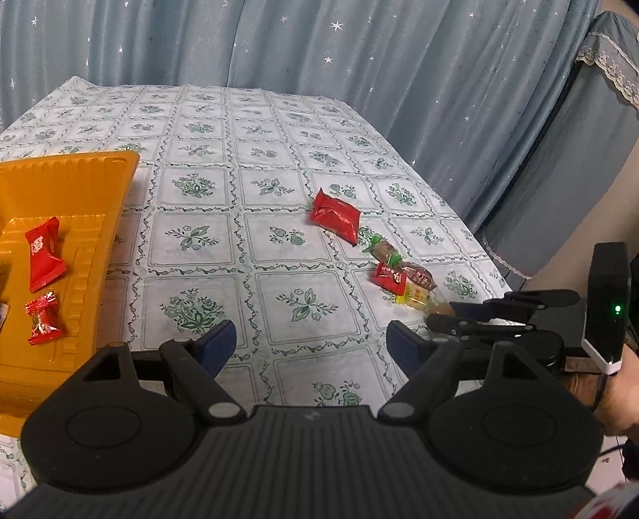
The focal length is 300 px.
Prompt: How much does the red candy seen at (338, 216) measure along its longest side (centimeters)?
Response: 5.9

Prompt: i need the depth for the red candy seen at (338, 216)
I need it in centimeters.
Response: 33.3

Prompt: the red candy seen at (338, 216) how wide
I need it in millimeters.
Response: 38

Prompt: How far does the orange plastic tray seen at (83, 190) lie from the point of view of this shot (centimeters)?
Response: 24.4

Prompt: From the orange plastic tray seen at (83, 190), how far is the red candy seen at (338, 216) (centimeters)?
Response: 28.9

